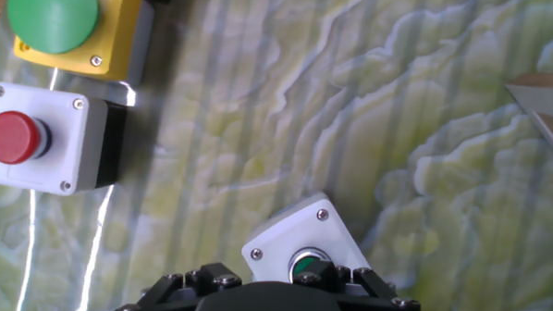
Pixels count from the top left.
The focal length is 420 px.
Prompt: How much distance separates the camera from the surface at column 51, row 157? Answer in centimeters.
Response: approximately 29.3 cm

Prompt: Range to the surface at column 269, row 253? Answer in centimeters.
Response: approximately 28.0 cm

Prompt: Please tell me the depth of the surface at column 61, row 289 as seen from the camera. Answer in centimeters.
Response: approximately 36.5 cm

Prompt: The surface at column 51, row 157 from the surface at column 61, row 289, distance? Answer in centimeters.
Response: approximately 13.8 cm

